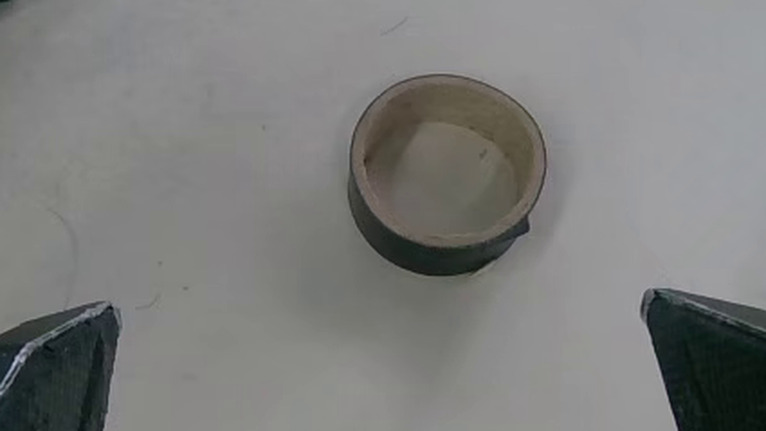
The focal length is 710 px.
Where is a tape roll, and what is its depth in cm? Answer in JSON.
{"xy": [453, 100], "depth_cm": 18.6}
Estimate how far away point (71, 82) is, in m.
0.202
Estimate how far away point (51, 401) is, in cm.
7.9
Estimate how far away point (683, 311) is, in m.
0.090
